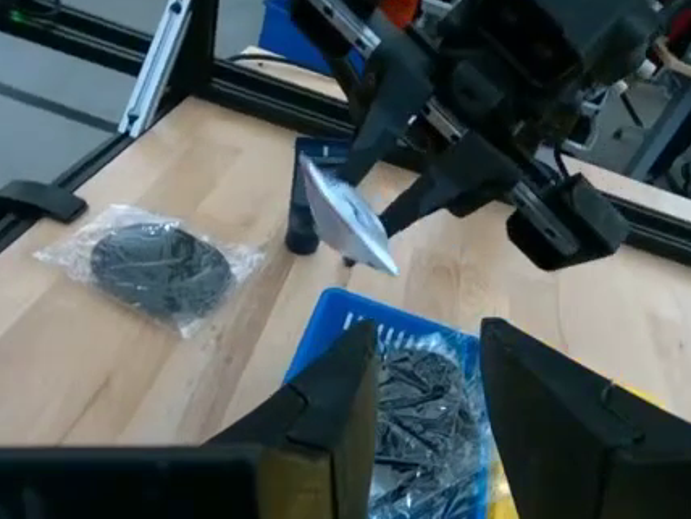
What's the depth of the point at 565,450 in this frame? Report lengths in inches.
2.6 inches, roughly.
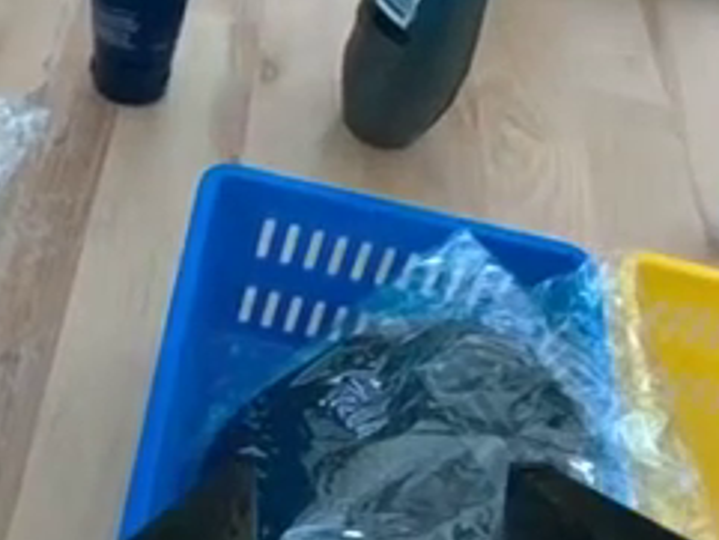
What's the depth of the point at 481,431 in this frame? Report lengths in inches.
8.3 inches, roughly.
